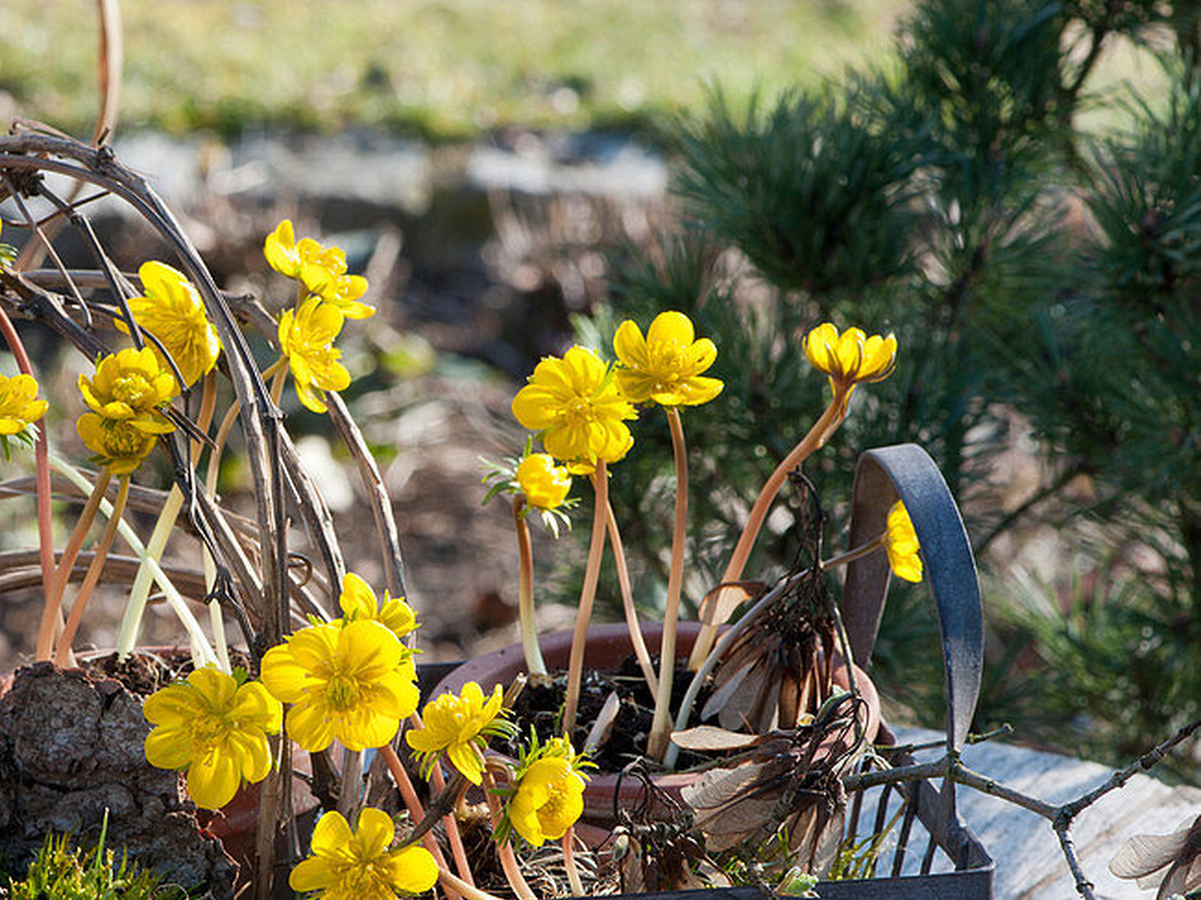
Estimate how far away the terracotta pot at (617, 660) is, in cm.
145.5
